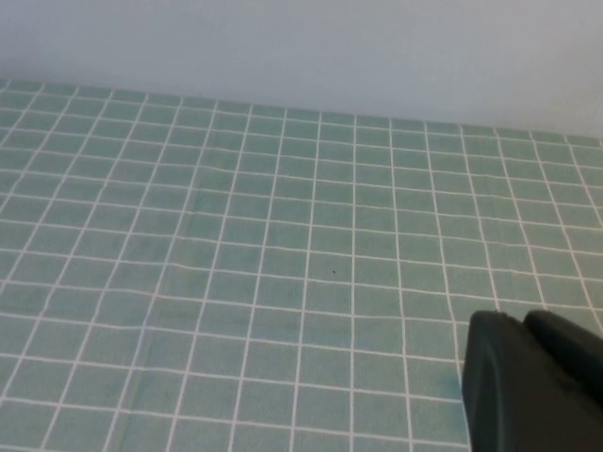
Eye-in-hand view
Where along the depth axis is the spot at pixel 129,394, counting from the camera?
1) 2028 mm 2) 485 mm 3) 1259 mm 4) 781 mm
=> 2
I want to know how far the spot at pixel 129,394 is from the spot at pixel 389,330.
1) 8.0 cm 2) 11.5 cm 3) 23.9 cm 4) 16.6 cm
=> 3
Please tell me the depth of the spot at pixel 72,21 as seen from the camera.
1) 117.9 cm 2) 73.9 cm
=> 2
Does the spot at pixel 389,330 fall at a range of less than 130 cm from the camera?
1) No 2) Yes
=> 2
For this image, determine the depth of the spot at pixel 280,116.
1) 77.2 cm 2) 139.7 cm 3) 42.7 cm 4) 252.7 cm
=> 1
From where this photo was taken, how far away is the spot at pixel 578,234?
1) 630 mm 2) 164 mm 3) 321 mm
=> 1
